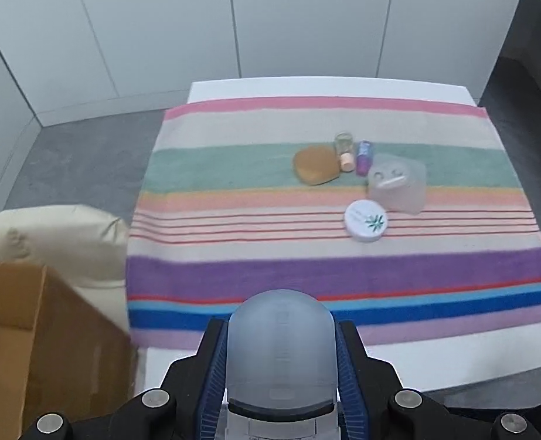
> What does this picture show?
A gripper is held over a table covered with a colourful cloth, with a few small items grouped together on it.
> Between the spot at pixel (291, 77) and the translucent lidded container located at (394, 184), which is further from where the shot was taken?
the spot at pixel (291, 77)
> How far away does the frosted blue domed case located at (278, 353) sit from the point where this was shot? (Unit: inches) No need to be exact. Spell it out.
four inches
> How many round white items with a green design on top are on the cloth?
Just one.
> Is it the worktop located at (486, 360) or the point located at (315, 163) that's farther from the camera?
the point located at (315, 163)
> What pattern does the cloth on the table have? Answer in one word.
Striped
